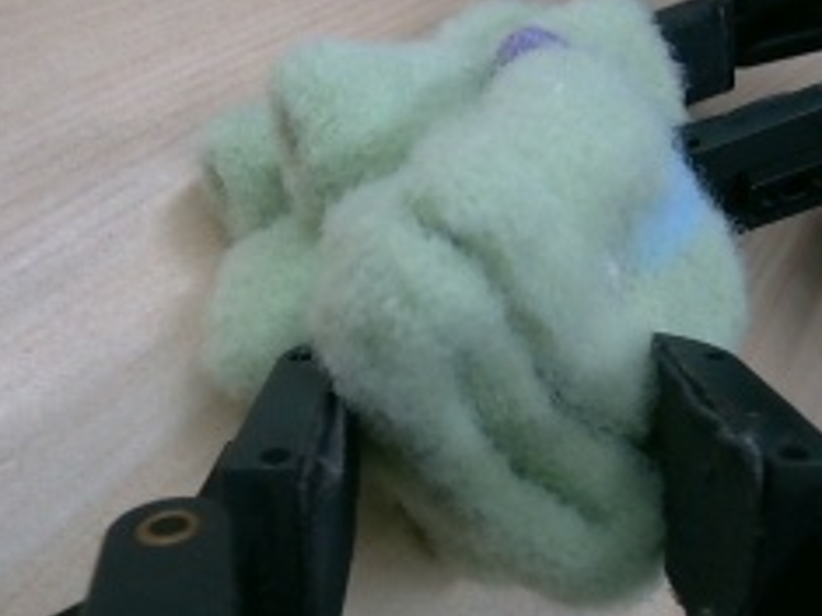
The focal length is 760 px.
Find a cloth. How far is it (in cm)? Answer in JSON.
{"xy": [491, 271], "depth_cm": 8.3}
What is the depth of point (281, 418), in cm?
7.8
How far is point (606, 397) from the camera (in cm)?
8.9
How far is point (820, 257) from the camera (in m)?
0.221
